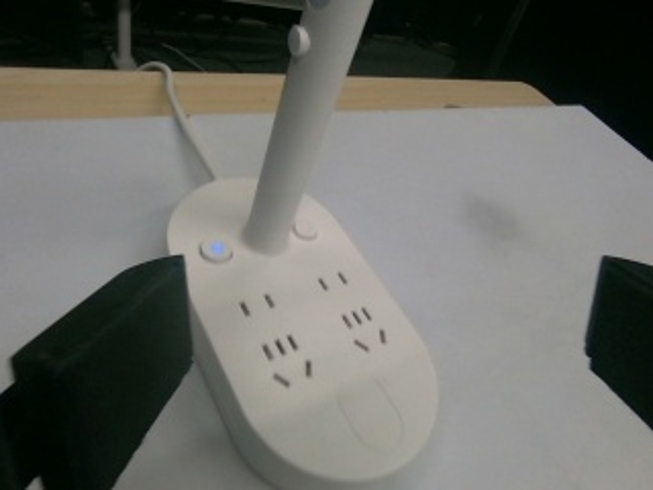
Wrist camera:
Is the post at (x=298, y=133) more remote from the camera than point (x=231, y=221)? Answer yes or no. No.
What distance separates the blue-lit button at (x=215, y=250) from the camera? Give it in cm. About 22.3cm.
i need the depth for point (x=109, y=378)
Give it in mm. About 66mm.
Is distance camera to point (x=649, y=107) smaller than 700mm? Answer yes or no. No.
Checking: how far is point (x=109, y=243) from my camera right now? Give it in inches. About 9.6in.
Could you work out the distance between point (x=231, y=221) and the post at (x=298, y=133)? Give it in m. About 0.078m.
